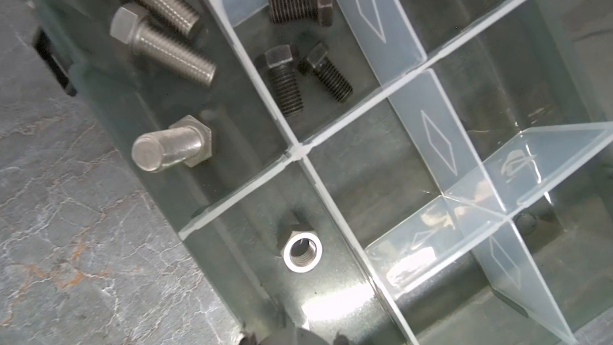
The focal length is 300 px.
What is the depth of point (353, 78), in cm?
17.1
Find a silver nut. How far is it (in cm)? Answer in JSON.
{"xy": [300, 244], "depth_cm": 17.3}
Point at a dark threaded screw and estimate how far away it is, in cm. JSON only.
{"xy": [315, 64], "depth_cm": 15.8}
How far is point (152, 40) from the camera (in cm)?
14.7
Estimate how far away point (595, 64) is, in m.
0.182
